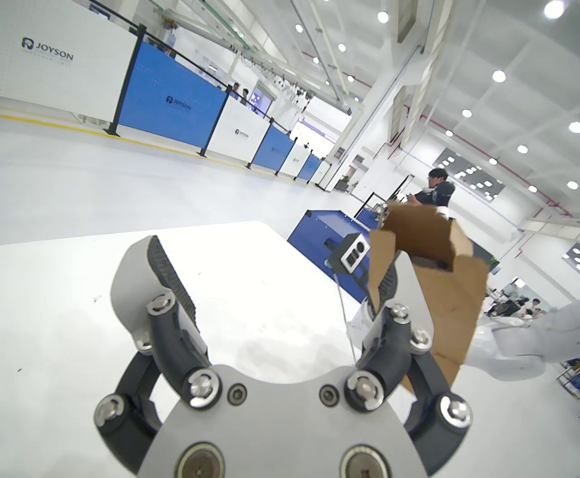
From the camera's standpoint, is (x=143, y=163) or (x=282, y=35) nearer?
(x=143, y=163)

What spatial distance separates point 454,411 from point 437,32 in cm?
593.3

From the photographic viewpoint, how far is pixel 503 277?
5.615 meters

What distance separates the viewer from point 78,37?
1.647 metres

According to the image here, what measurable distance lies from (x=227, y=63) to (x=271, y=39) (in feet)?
4.977

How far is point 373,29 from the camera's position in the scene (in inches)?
175.87

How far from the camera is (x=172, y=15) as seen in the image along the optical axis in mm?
4419

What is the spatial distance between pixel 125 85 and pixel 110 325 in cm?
303.3

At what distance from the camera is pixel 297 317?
499 millimetres

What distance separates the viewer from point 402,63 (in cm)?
473.7

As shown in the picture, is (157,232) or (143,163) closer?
(157,232)

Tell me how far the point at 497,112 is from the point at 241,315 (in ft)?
23.919

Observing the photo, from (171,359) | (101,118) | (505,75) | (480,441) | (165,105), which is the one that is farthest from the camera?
(505,75)

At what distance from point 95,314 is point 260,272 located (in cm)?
35.0

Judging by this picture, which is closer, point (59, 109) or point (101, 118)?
point (59, 109)

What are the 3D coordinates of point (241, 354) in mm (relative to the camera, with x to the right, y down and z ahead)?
(-65, 176, 345)

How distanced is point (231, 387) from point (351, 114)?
7.439 metres

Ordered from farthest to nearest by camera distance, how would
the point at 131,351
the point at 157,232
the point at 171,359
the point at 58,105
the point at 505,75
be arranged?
the point at 505,75, the point at 58,105, the point at 157,232, the point at 131,351, the point at 171,359

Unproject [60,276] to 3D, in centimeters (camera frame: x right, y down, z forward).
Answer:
(-30.6, 4.3, 28.0)

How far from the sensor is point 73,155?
65.15 inches

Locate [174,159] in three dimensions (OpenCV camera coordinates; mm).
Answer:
(-1416, -1131, 2812)

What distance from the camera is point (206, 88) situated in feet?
9.445

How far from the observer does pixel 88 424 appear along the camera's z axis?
0.612 ft
